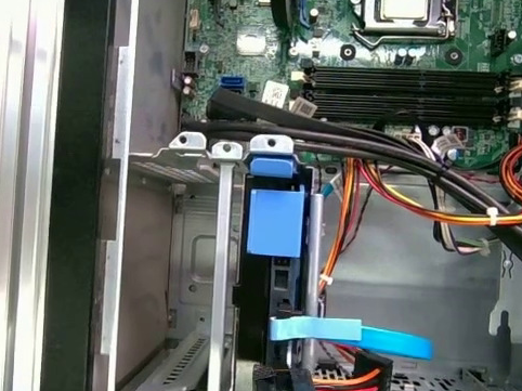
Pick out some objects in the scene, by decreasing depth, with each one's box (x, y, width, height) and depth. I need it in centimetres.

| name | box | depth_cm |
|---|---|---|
| thick black cable | [207, 88, 203, 60] | 25.2 |
| thick black cable | [182, 117, 233, 34] | 24.8 |

